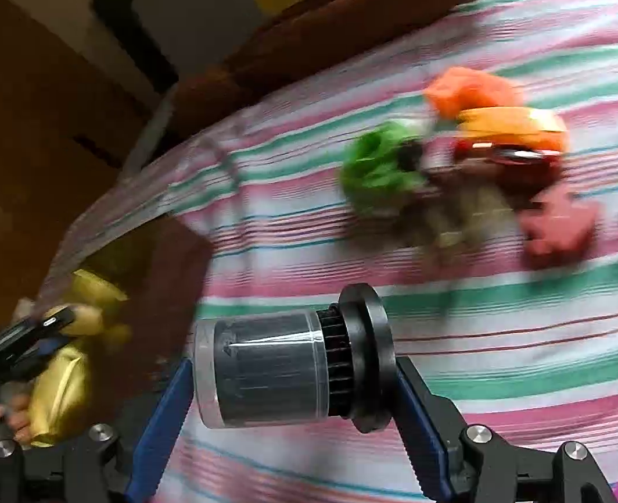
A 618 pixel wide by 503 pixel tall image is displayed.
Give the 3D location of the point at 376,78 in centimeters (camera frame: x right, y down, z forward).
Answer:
(6.8, -17.0, 32.1)

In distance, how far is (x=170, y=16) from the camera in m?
0.848

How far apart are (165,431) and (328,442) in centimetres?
11.0

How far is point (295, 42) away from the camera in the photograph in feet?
1.225

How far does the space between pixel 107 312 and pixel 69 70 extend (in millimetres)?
1349

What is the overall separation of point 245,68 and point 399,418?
47.2 cm

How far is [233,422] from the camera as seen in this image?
11.0 cm

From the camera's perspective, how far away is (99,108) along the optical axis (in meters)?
1.241

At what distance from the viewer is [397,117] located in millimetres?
275

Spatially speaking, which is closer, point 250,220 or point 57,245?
point 250,220

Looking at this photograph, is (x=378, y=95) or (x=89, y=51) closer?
(x=378, y=95)

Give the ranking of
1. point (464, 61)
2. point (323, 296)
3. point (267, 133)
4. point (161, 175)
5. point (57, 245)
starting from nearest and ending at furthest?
point (323, 296)
point (464, 61)
point (267, 133)
point (161, 175)
point (57, 245)

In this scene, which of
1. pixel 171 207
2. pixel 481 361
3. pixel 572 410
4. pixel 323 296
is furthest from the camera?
pixel 171 207

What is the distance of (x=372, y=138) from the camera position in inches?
8.55

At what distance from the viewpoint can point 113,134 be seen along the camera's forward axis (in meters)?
1.291

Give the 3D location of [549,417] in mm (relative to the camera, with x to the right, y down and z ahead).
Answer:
(105, 69, 116)

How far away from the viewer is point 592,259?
0.455 ft

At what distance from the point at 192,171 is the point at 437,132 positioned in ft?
1.066

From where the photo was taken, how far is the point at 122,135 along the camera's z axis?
1.326 m

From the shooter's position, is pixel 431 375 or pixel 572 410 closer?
pixel 572 410

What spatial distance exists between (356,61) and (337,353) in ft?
1.155

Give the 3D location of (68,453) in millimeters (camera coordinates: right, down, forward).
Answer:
(-53, 45, 57)

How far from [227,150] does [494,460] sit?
408 mm
